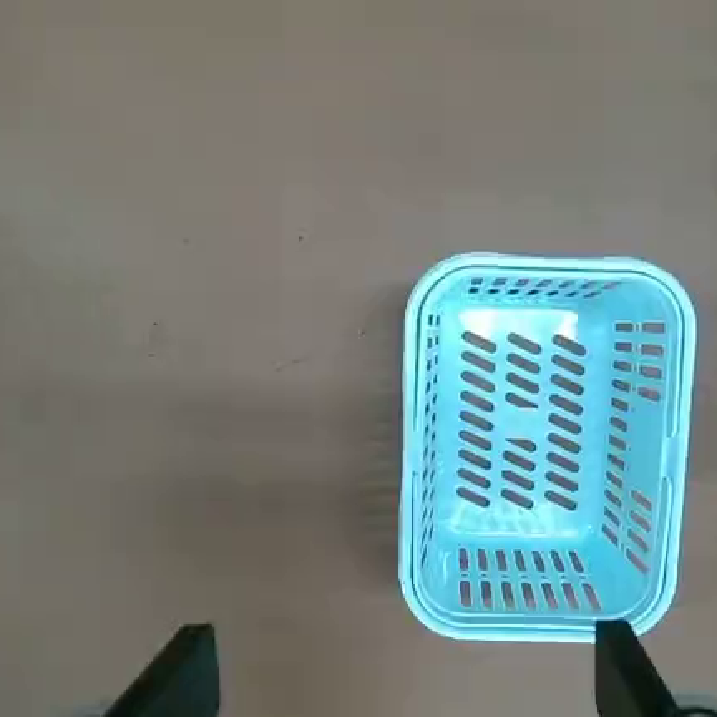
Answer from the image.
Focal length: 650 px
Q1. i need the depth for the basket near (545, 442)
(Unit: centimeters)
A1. It's 59.8cm away.

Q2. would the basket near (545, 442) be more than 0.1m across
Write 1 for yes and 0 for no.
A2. 1

